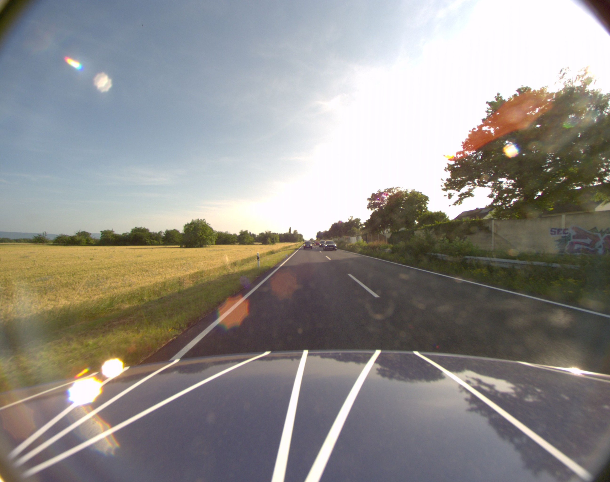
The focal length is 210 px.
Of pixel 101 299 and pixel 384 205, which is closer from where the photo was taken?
pixel 101 299

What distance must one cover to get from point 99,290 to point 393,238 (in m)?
48.2

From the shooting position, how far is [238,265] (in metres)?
20.6

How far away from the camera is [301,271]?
11.8 m

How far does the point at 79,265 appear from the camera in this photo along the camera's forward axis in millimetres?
18519

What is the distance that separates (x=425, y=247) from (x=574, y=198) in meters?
18.4

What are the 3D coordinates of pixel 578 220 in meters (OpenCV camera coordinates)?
(19.36, -1.61, 15.22)

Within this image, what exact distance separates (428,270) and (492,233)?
1769cm

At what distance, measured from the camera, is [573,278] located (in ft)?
17.6

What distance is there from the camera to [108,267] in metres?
16.7

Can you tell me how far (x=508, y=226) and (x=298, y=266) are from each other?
2114 centimetres

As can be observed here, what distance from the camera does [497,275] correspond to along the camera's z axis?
744 cm

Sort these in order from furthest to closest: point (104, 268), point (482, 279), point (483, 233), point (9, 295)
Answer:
point (483, 233) > point (104, 268) > point (9, 295) > point (482, 279)

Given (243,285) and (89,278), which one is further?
(89,278)

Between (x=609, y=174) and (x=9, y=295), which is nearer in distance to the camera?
(x=9, y=295)

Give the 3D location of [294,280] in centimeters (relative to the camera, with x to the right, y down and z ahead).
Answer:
(-52, 160, 917)

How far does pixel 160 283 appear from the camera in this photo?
33.7ft

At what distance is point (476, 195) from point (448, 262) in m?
19.5

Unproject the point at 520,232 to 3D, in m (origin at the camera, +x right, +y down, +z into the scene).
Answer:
(19.43, -0.98, 19.39)

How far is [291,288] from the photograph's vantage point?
777 cm

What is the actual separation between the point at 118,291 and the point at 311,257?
15061 mm

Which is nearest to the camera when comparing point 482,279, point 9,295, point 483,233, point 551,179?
point 482,279

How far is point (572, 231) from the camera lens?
51.1ft
